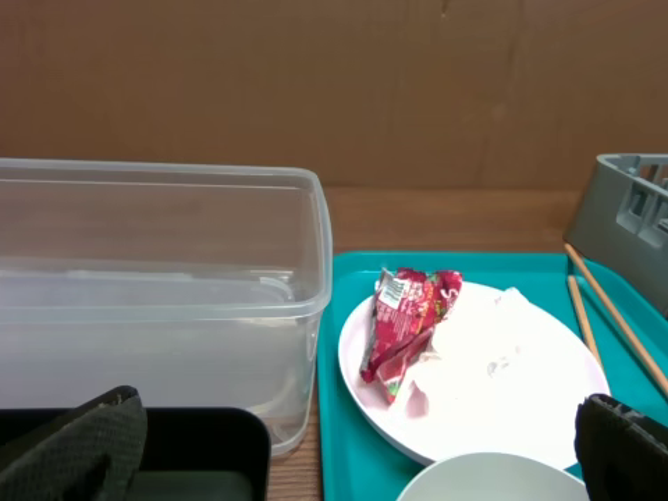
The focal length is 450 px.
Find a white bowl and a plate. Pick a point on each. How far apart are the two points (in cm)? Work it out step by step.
White bowl: at (483, 475), depth: about 21.7 cm
Plate: at (554, 376), depth: about 32.9 cm
Difference across the image: about 8.4 cm
Depth difference = 32.9 - 21.7 = 11.2 cm
Distance = sqrt(difference across the image^2 + depth difference^2) = sqrt(8.4^2 + 11.2^2) = 14.0 cm
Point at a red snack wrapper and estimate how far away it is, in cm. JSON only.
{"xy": [415, 297], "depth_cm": 35.5}
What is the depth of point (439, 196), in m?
0.616
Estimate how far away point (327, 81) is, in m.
0.545
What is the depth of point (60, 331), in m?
0.209
